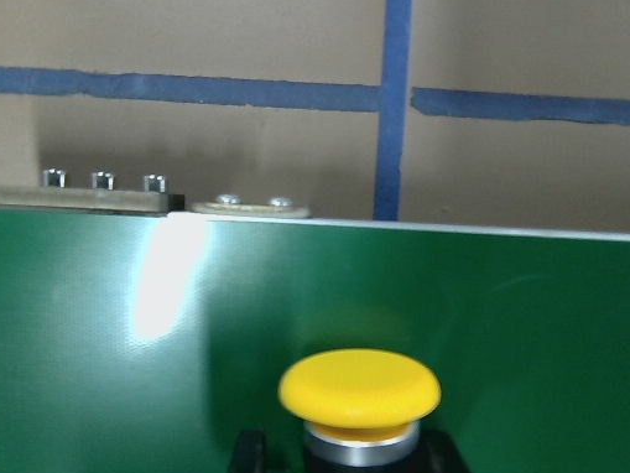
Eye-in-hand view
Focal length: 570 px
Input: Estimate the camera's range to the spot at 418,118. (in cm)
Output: I'd estimate 22.6 cm.
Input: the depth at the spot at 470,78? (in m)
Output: Maybe 0.225 m.
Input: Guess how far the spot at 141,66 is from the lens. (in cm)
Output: 22.4 cm or so.
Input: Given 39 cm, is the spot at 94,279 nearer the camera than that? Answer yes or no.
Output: yes
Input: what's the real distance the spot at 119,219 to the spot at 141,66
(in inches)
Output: About 3.5 in, straight-line.
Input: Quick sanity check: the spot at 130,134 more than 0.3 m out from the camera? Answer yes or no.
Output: no
